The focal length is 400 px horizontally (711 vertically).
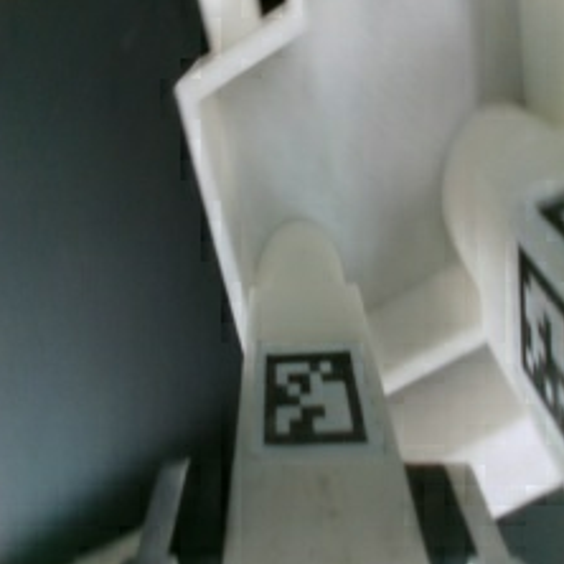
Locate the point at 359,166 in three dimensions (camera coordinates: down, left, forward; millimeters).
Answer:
(-22, -26, 136)

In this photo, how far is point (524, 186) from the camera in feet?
0.314

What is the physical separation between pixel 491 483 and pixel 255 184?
9.8 centimetres

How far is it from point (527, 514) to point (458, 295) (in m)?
0.083

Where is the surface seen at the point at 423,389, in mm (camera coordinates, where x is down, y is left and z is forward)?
(23, -54, 154)

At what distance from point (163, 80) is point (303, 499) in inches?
3.82

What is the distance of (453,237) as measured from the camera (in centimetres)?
13.3

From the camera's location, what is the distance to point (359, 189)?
0.138 m

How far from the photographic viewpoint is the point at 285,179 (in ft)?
0.448

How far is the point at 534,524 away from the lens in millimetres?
174

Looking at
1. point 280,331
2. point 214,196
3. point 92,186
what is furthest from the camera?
point 92,186

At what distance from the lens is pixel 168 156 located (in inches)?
5.38

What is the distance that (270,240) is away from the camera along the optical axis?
0.142 m

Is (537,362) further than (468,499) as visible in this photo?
Yes

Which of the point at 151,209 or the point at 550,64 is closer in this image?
the point at 550,64

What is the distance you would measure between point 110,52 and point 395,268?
0.341 ft

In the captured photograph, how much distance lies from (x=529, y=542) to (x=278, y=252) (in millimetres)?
138

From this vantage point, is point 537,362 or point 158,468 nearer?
point 537,362

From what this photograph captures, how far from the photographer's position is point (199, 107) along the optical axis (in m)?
0.110

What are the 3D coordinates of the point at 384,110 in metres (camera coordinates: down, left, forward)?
(-0.032, -0.034, 0.131)

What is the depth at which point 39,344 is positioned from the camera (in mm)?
153

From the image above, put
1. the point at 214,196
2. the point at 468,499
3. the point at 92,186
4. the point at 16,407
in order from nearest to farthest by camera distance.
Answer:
the point at 468,499 < the point at 214,196 < the point at 92,186 < the point at 16,407
